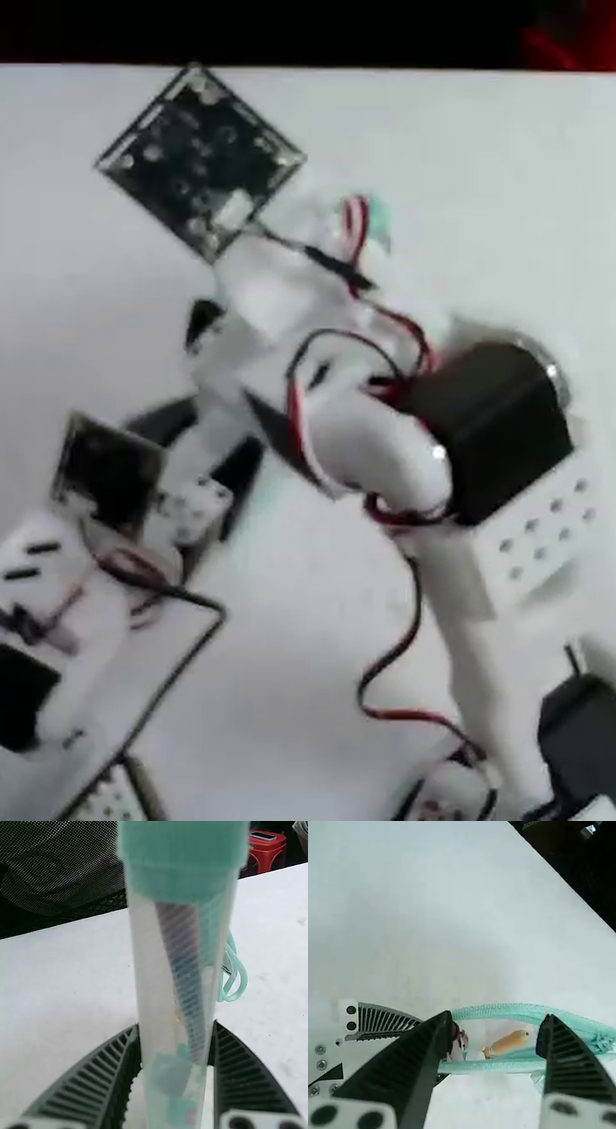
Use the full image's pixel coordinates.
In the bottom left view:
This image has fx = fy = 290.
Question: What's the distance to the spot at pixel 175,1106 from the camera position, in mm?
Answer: It's about 122 millimetres away.

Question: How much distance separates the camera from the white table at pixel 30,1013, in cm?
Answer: About 29.9 centimetres from the camera.

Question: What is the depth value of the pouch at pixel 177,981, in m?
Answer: About 0.088 metres.

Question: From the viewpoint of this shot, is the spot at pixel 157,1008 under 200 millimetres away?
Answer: yes

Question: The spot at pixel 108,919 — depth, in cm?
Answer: About 42.0 centimetres from the camera.

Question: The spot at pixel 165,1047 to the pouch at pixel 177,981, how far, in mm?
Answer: It's about 30 millimetres.

